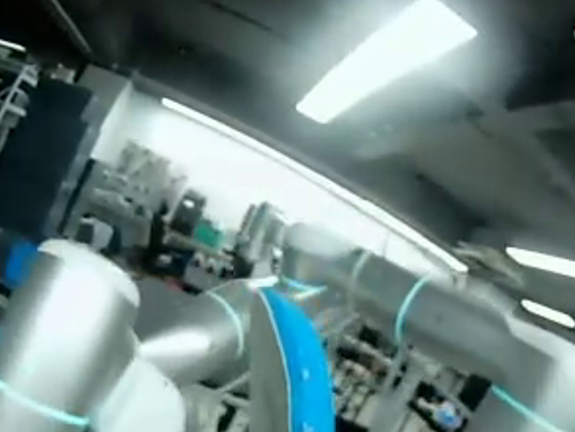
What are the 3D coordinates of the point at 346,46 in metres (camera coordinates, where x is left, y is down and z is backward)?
(-0.493, -1.540, -3.468)

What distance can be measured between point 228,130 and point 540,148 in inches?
151.83

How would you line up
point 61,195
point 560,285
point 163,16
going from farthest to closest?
point 560,285 → point 163,16 → point 61,195

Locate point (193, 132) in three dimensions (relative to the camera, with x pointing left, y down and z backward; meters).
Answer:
(1.263, -1.182, -5.534)

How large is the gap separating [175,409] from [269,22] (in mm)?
3884

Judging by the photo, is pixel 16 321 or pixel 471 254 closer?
pixel 16 321

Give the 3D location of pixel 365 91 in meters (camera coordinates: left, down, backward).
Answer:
(-0.498, -0.842, -2.635)

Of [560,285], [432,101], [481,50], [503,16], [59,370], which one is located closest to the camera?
[59,370]

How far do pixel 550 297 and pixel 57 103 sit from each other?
21.647 ft

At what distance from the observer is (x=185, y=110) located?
548.5 cm

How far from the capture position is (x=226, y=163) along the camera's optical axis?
219.09 inches

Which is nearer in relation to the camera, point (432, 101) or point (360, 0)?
point (360, 0)

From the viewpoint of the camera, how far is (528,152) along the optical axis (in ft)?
10.568

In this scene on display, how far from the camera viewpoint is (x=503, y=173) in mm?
4121

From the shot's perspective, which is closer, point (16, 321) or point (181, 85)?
point (16, 321)

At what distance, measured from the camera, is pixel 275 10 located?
339.3 centimetres

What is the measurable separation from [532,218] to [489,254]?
3.211 feet

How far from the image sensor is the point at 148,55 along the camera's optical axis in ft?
17.463

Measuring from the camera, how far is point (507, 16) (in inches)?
84.98

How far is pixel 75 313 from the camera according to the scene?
25.1 cm

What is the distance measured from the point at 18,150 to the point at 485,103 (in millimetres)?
3263

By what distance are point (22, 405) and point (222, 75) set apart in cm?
561.6

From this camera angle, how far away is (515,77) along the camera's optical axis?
2654 millimetres
